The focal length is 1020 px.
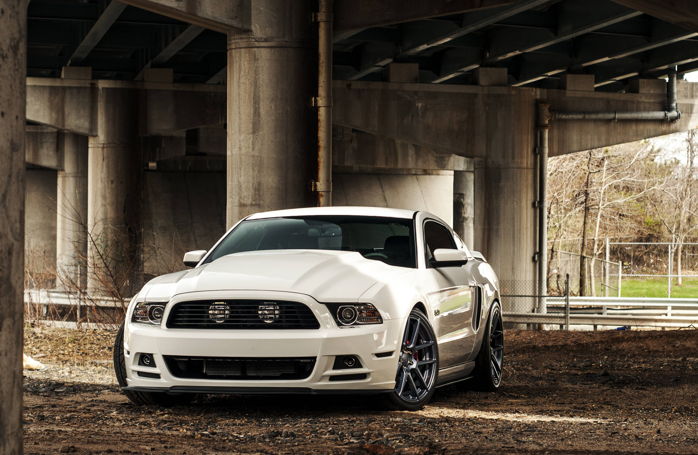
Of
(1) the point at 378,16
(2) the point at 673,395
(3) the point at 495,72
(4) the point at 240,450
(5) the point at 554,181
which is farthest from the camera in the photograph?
(5) the point at 554,181

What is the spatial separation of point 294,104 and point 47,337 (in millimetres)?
4853

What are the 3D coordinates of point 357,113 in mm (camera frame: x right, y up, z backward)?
(222, 2854, -25546)

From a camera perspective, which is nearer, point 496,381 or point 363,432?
point 363,432

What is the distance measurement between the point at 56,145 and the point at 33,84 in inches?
375

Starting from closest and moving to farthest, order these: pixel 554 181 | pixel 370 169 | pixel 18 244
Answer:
pixel 18 244
pixel 370 169
pixel 554 181

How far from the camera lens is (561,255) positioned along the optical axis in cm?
5401

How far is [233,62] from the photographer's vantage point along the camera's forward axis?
14.0 metres

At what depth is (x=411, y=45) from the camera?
2398 cm

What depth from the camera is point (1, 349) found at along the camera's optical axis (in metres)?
3.92

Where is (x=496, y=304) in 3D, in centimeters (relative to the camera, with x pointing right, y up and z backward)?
(136, -72, -945)

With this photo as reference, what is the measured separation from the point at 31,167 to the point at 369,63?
27170 mm

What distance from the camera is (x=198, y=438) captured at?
20.6 feet

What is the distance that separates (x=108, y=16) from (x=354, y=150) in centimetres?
1472

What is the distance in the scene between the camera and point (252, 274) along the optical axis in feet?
23.9

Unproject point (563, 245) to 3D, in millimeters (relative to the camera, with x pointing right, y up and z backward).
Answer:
(11902, -992, -56344)

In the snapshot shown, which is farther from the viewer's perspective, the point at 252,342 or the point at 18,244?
the point at 252,342

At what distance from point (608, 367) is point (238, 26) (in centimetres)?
658

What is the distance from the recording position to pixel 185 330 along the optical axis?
23.3 ft

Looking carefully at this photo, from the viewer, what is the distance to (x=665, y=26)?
22.6 metres

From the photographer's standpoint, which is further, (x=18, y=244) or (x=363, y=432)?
(x=363, y=432)

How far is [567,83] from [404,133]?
16.7 feet

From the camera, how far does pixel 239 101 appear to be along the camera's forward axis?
45.7 ft
